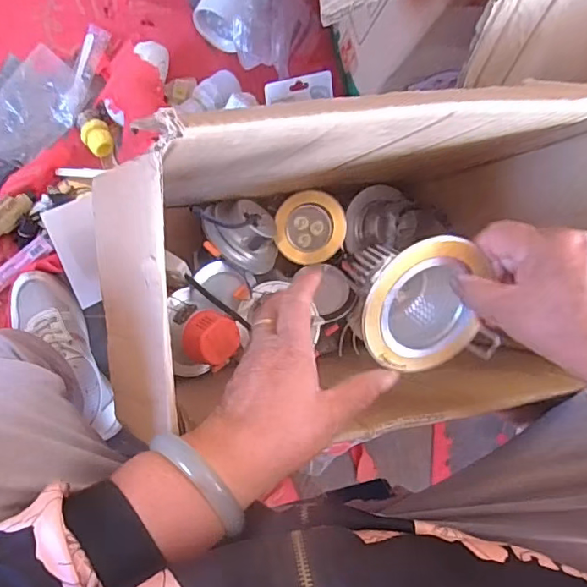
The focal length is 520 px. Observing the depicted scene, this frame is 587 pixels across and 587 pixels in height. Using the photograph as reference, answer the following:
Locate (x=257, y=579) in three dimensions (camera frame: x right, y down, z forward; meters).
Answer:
(-0.015, 0.120, 0.201)

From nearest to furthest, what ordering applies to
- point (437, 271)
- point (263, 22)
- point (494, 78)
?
1. point (437, 271)
2. point (494, 78)
3. point (263, 22)

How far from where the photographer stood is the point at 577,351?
0.33 meters

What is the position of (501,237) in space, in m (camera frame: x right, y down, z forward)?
(0.130, -0.031, 0.367)

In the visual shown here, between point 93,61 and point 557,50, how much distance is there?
1.753 feet

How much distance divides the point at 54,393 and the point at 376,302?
0.767ft

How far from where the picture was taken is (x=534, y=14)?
524 mm

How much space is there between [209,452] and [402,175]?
398 millimetres

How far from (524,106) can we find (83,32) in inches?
22.88

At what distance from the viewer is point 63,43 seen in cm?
71.9

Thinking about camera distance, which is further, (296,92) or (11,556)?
(296,92)

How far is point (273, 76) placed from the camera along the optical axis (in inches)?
28.97

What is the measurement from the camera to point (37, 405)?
31.8cm

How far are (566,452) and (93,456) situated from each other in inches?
13.49

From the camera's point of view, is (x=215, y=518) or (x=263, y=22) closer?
(x=215, y=518)

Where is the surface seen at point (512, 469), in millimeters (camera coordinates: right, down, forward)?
(169, 142, 421)

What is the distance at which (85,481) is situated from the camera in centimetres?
30.2

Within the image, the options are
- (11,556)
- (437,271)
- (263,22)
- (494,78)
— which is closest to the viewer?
(11,556)

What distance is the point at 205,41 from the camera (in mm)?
763

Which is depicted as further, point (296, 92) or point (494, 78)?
point (296, 92)

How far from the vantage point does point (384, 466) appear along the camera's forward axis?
0.78 m

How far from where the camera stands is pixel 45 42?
71.2cm

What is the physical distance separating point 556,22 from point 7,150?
620 millimetres
